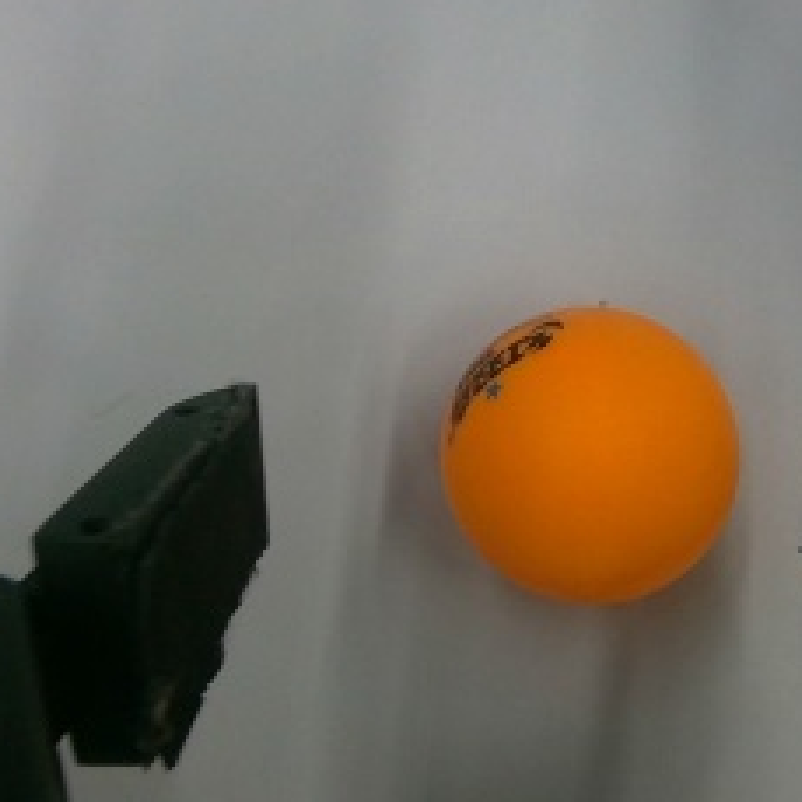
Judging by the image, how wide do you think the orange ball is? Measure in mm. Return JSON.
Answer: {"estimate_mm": 38}
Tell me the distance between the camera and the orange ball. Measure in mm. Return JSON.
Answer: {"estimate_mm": 89}
